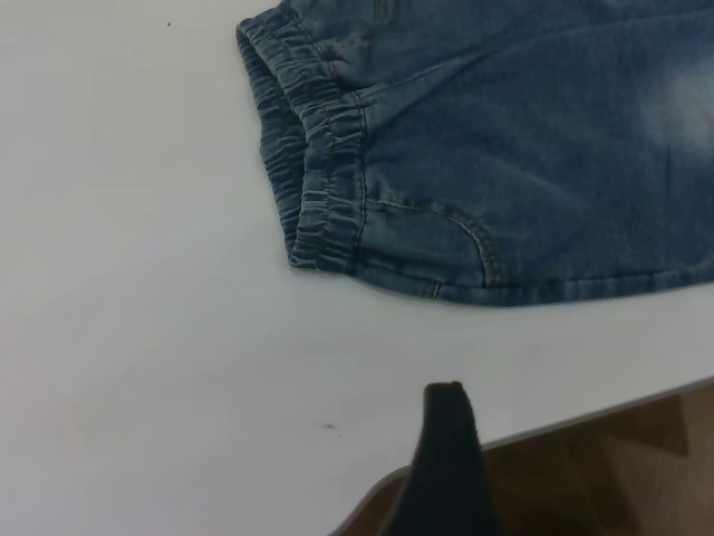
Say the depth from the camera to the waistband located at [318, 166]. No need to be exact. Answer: 48 cm
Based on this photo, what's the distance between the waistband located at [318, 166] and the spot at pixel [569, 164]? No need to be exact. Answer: 17 cm
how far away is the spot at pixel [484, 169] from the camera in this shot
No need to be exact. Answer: 47 cm
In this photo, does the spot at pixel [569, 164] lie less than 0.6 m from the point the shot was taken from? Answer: yep
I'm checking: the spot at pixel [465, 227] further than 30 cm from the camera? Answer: yep
